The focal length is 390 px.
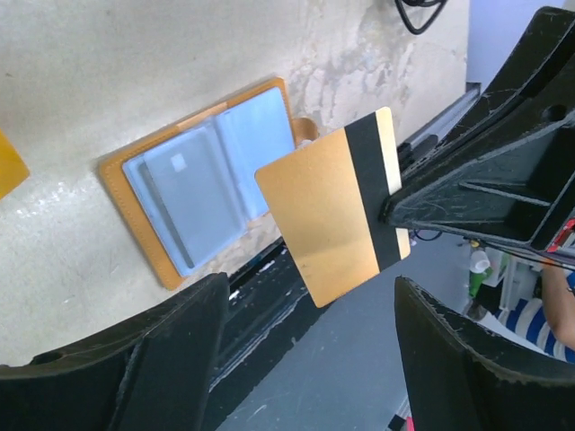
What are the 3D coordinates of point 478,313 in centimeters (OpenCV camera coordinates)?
(72.1, 37.2, 137.9)

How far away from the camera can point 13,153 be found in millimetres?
165

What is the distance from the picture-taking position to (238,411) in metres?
0.373

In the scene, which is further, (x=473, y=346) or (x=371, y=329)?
(x=371, y=329)

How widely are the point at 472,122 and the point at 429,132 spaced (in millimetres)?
420

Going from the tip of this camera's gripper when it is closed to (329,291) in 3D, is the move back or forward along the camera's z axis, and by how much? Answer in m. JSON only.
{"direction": "forward", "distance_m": 0.022}

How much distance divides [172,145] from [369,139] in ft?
0.529

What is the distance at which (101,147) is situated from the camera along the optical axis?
237 mm

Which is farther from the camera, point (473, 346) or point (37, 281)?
point (37, 281)

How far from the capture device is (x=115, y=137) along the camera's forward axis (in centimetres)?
24.2

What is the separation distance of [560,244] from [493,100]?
0.076 m

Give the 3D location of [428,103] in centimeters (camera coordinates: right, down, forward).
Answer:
(20.6, -16.4, 54.6)

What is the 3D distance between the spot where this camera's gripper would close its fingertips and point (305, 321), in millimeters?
289

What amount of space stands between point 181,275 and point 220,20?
182 millimetres

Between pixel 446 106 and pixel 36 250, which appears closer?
pixel 36 250

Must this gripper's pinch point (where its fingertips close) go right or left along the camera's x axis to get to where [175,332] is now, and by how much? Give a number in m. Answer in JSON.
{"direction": "left", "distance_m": 0.036}

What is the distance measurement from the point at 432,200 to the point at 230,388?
11.06 inches

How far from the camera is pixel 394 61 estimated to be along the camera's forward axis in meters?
0.451

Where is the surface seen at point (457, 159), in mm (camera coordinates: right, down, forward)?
(71, -23, 154)

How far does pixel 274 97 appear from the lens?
311 mm

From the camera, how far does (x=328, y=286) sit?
6.63 inches

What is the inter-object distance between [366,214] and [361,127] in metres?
0.037

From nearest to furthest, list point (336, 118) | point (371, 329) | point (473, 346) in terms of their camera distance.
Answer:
1. point (473, 346)
2. point (336, 118)
3. point (371, 329)

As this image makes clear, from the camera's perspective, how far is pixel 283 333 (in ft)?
1.306

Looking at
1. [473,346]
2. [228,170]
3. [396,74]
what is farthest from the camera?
[396,74]

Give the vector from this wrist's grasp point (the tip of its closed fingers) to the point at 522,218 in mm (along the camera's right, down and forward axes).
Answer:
(105, -24, 27)

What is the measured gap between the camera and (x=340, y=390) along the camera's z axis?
20.61 inches
